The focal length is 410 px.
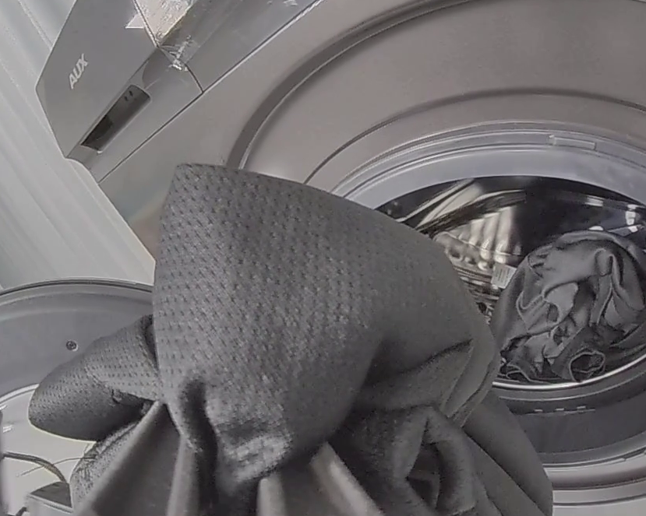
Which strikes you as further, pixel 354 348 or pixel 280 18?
pixel 280 18

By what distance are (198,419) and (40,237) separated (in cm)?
230.6

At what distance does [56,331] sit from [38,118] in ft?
4.321

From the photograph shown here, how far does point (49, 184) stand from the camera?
1.431m

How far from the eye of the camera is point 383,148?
0.738 ft

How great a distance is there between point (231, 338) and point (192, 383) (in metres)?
0.011

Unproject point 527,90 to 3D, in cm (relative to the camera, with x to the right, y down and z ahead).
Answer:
(9.8, -7.1, 17.3)

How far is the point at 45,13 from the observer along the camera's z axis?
832 mm

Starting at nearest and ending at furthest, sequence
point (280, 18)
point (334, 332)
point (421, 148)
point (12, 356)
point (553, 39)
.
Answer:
point (334, 332) < point (553, 39) < point (280, 18) < point (421, 148) < point (12, 356)

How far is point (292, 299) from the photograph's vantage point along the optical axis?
72 millimetres

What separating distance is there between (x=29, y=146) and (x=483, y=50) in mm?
1749

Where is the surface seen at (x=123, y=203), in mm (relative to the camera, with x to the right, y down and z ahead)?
(-196, -49, 368)

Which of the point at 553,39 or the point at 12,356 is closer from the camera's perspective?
the point at 553,39

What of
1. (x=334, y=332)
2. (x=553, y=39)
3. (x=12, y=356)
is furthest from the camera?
(x=12, y=356)

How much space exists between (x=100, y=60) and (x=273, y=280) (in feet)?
0.886

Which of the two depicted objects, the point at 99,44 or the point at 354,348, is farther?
the point at 99,44

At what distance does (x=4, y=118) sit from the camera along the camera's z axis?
130.1cm

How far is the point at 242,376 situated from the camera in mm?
67

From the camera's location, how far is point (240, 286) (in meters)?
0.070

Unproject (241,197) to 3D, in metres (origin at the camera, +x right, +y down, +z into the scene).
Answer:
(-0.015, -0.011, 0.076)

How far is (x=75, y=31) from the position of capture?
0.787 feet

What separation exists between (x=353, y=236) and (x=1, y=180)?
2.380m

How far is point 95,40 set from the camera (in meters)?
0.233
